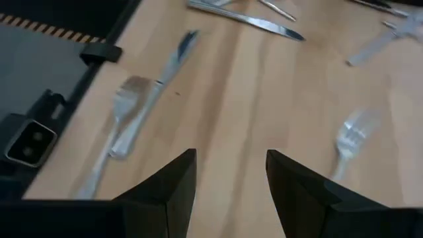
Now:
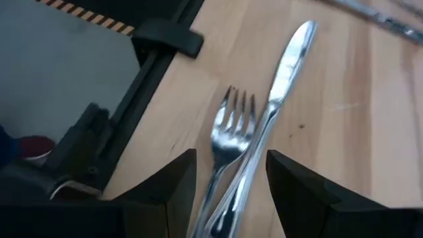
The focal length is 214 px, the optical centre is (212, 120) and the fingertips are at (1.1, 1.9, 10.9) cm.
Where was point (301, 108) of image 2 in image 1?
[179, 84]
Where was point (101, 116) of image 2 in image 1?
[55, 97]
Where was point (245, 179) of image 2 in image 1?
[133, 125]
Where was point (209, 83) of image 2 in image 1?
[123, 76]
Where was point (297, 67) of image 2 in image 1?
[182, 59]
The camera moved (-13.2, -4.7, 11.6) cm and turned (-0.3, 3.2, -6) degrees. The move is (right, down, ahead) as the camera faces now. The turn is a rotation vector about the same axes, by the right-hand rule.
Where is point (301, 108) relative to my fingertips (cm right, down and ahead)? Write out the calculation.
Same point in image 1: (179, 84)
Lens distortion: small
Without the rotation = (179, 84) rotated by (0.3, -3.2, 6) degrees = (171, 79)
Disparity in x = 171 - 301 = -130 px
Pixels from centre = 171 - 212 = -41 px
Depth = (focal length * move right - pixels from centre * move ahead) / disparity = (214 * (-13.2) - (-41) * 11.6) / (-130) = (-2824.8 - (-475.6)) / (-130) = -2349.2 / (-130) = 18.1 cm
Right of the camera = (x - centre x) * depth / focal length = (301 - 212) * 18.1 / 214 = 7.5 cm
Down from the camera = (y - centre y) * depth / focal length = (108 - 120) * 18.1 / 214 = -1.0 cm
From the fingertips = (right, down, depth) - fingertips = (7.5, -1.0, 18.1) - (1.1, 1.9, 10.9) = (6.4, -2.9, 7.2) cm
If I closed now, would that point be between the fingertips? no
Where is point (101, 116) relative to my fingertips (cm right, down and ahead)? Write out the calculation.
Same point in image 1: (55, 97)
Lens distortion: small
Without the rotation = (55, 97) rotated by (0.3, -3.2, 6) degrees = (39, 77)
Disparity in x = 39 - 101 = -62 px
Pixels from centre = 39 - 212 = -173 px
Depth = (focal length * move right - pixels from centre * move ahead) / disparity = (214 * (-13.2) - (-173) * 11.6) / (-62) = (-2824.8 - (-2006.8)) / (-62) = -818 / (-62) = 13.2 cm
Right of the camera = (x - centre x) * depth / focal length = (101 - 212) * 13.2 / 214 = -6.8 cm
Down from the camera = (y - centre y) * depth / focal length = (116 - 120) * 13.2 / 214 = -0.2 cm
From the fingertips = (right, down, depth) - fingertips = (-6.8, -0.2, 13.2) - (1.1, 1.9, 10.9) = (-7.9, -2.1, 2.3) cm
If I closed now, would that point be between the fingertips? no
